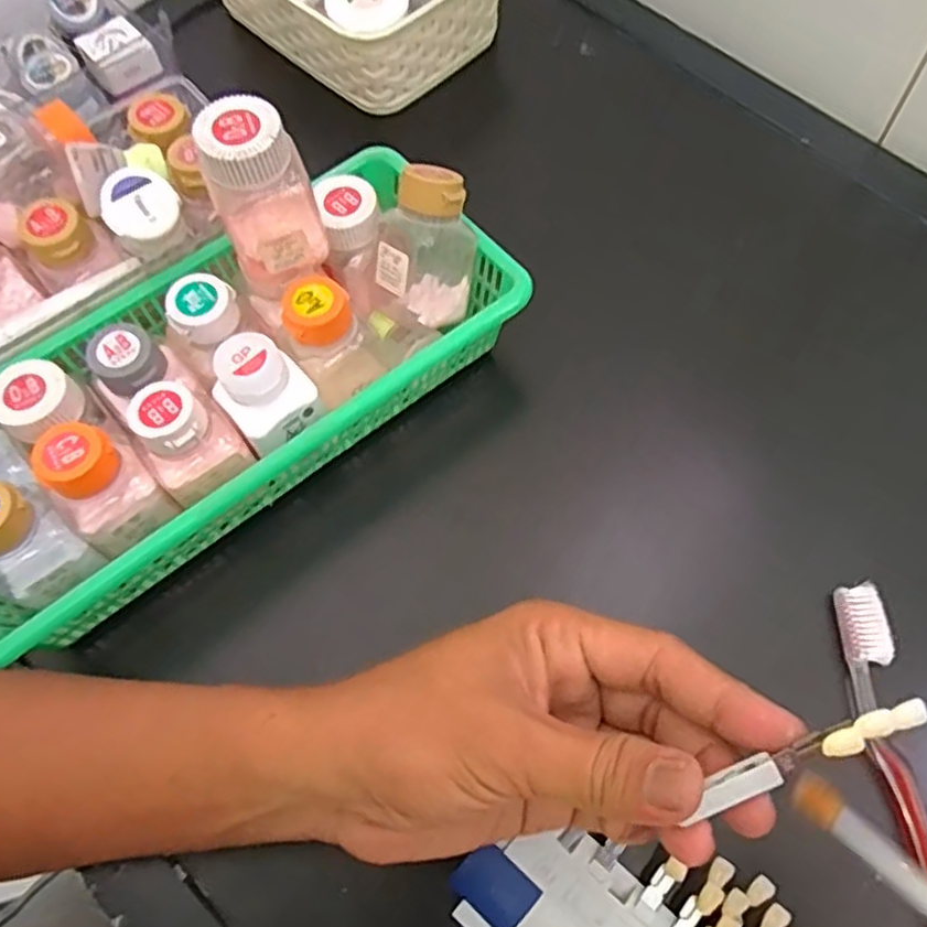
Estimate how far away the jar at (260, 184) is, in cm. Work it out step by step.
Edges: (218, 98), (294, 278)
Physical span ≈ 8.6 cm
Span in pixels = √((294 − 218)² + (278 − 98)²) = 195 px
Focal length ≈ 730 px
Depth = focal length × physical span ÷ span in pixels = 730 × 8.6 ÷ 195 = 32.2 cm
